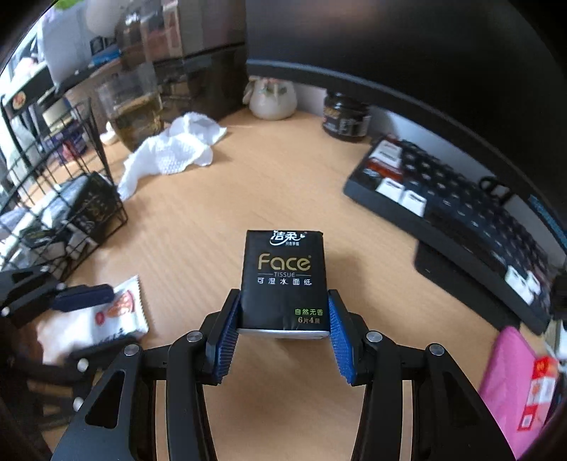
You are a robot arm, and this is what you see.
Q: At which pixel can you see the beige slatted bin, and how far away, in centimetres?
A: No beige slatted bin in this image.
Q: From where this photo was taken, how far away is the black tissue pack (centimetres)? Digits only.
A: 11.1
